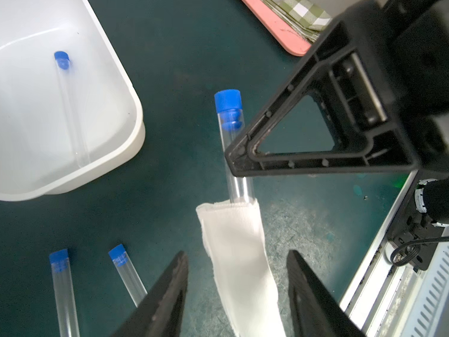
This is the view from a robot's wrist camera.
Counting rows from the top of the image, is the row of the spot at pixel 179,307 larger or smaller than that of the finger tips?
Larger.
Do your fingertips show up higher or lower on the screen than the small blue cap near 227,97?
Lower.
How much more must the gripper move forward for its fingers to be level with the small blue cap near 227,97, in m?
0.050 m.
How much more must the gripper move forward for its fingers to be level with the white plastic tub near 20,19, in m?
0.252 m.
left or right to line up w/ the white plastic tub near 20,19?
Left.
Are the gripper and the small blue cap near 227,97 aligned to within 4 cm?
No.
